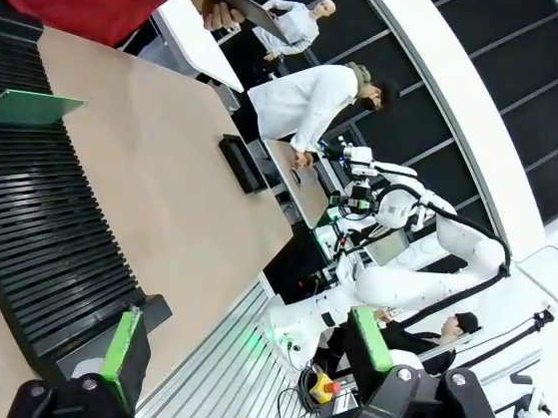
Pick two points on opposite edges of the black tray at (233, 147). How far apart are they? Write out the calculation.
Actual size ≈ 18.7 cm
Opposite edges: (226, 135), (257, 191)
Size in pixels = √((257 − 226)² + (191 − 135)²) = 64 px
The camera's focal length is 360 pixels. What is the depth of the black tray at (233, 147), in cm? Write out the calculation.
Distance = focal length × actual size ÷ size in pixels = 360 × 18.7 ÷ 64 = 105.2 cm
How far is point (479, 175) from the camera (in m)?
4.106
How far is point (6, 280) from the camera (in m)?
0.266
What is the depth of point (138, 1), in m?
0.629
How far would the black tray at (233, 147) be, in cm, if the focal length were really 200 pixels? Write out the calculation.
Distance = focal length × actual size ÷ size in pixels = 200 × 18.7 ÷ 64 = 58.4 cm
